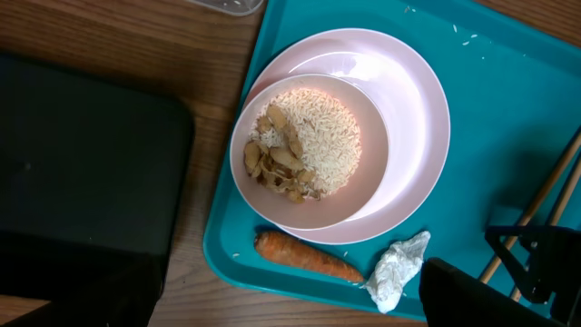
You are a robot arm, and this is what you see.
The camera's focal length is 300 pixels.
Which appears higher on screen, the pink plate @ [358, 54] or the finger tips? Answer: the pink plate @ [358, 54]
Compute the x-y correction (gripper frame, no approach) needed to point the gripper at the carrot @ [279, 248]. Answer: left by 10 mm, then down by 111 mm
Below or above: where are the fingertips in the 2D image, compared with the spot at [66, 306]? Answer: above
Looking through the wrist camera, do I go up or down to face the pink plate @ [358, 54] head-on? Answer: up
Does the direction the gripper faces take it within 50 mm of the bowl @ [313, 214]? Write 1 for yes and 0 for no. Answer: 0
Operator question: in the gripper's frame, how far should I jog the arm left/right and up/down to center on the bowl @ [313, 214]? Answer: right by 19 mm, then down by 75 mm
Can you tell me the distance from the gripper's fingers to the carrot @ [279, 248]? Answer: 174 mm
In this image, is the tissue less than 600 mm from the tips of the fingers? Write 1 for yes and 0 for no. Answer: 1
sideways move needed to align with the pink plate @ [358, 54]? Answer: right by 56 mm
